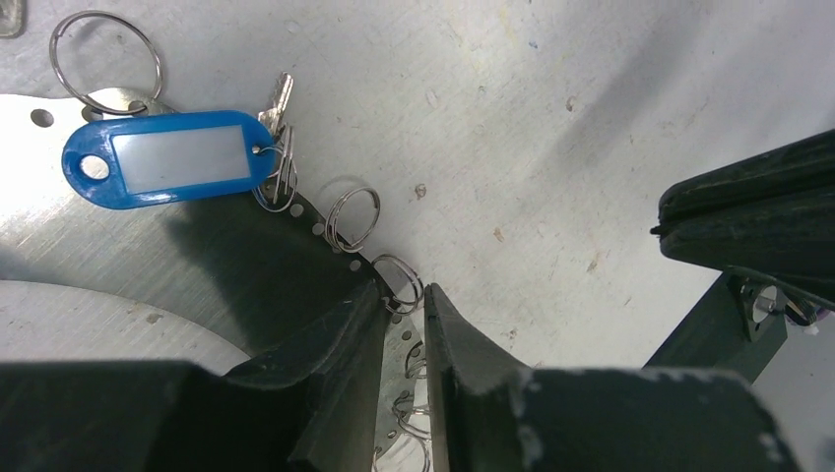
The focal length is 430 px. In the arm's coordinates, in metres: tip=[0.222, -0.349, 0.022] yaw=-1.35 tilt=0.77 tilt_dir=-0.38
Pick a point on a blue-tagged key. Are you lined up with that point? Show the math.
Blue-tagged key: at (186, 156)
Going straight down, the gripper lands at: (387, 279)
Error right in the picture ~ -0.061 m
Error up in the picture ~ 0.049 m
Picture right, in the arm's axes = (cos(yaw), sin(yaw)) = (cos(-1.35), sin(-1.35)) = (0.219, -0.976)
Picture up, in the arm's axes = (-sin(yaw), cos(yaw)) = (0.976, 0.219)
Move = error right * picture right + error up * picture up = -0.061 * (0.219, -0.976) + 0.049 * (0.976, 0.219) = (0.034, 0.070) m
New position = tip + move = (0.222, -0.349) + (0.034, 0.070) = (0.256, -0.279) m
Length of the move = sqrt(0.034**2 + 0.070**2) = 0.078 m
Lined up (within 0.02 m)? 0.078 >= 0.02, so no
